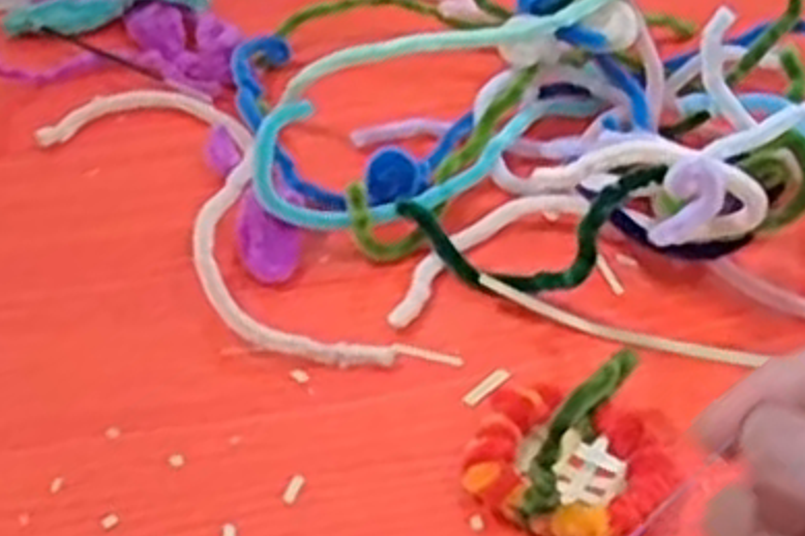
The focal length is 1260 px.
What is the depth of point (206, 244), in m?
0.464
